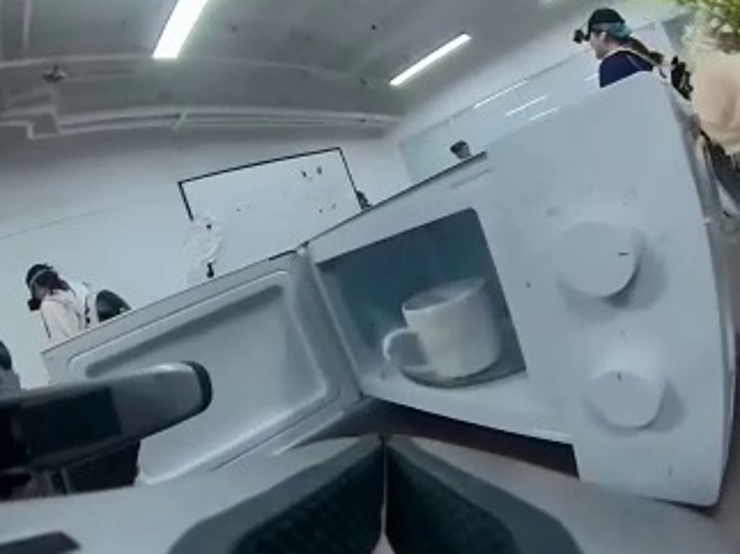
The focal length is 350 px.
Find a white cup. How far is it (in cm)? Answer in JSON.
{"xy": [453, 336], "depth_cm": 35.5}
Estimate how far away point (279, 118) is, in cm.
406.2
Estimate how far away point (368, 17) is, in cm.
418.2
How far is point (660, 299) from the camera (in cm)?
14.0
